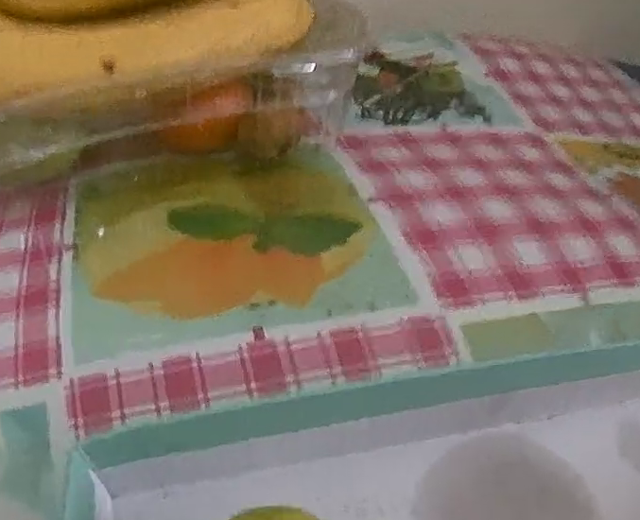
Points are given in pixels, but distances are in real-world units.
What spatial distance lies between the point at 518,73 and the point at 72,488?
35.7 centimetres

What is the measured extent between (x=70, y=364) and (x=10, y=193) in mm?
113

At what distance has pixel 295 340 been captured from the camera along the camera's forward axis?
7.00 inches

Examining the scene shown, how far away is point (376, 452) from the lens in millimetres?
156

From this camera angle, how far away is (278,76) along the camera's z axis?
21.1 centimetres

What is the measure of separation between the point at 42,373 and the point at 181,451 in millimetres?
61

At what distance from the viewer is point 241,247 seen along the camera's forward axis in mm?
208

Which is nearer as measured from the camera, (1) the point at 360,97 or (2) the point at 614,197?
(2) the point at 614,197

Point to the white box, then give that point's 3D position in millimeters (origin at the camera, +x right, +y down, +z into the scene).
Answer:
[635,519], at (101, 72, 148)

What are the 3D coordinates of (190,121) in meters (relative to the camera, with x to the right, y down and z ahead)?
(-0.047, -0.055, 0.216)

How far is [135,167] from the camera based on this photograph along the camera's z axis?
24.6cm

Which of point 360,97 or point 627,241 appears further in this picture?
point 360,97

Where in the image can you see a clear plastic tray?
(304, 75)

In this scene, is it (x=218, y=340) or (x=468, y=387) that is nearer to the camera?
(x=468, y=387)

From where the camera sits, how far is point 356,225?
0.221 m

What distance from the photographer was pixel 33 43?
189 millimetres

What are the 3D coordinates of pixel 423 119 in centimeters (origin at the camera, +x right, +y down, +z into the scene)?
(5.4, -7.6, 30.1)

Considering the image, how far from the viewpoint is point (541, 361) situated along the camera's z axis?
0.154m

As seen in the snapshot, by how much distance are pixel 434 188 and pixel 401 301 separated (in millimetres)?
72
